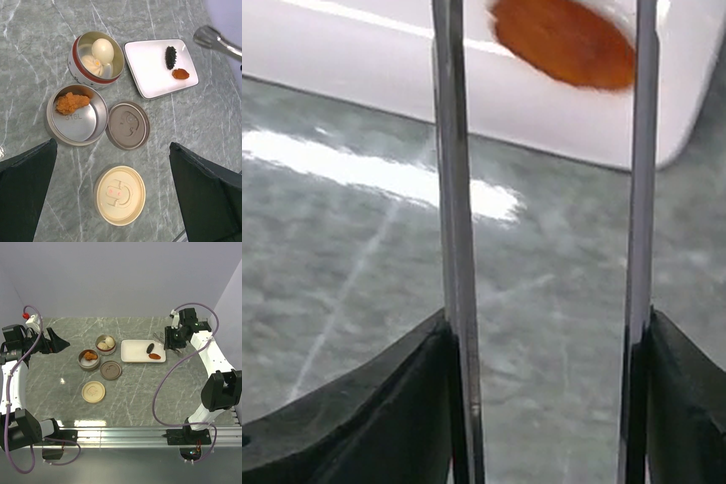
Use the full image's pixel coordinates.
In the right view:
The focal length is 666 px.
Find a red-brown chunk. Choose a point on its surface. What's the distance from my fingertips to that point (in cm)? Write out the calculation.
Where the fingertips would meet: pixel (549, 323), depth ≈ 14.9 cm
Red-brown chunk: pixel (563, 35), depth ≈ 26.6 cm
Forward = object depth − fingertip depth = 26.6 − 14.9 = 11.7 cm
Right of the fingertips ≈ 0.1 cm
Down from the fingertips ≈ -10.1 cm
Distance = √(forward² + right² + down²) = √(11.7² + 0.1² + (-10.1)²) = 15.5 cm
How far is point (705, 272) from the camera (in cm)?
31.4
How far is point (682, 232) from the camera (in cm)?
30.9
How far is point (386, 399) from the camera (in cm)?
9.3
